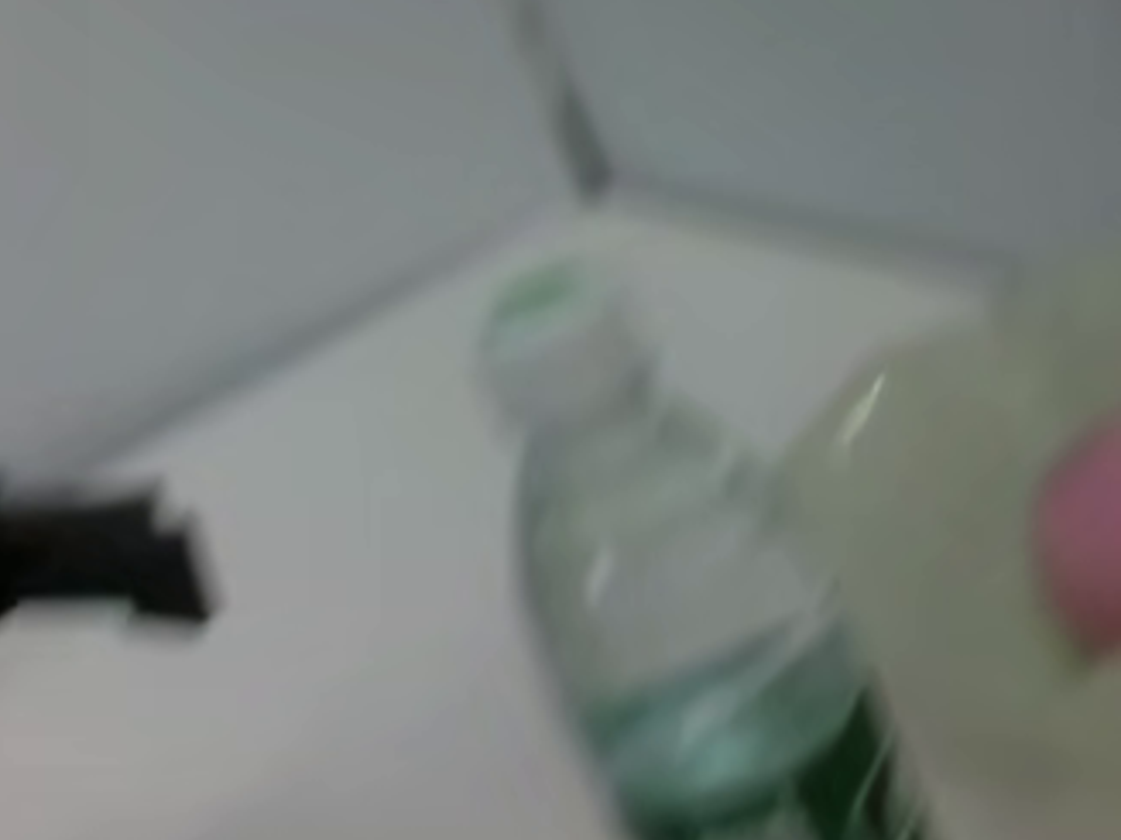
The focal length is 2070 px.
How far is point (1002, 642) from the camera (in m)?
0.519
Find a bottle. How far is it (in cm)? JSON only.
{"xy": [711, 680], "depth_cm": 38.5}
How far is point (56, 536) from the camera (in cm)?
43.9
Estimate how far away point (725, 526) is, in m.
0.388
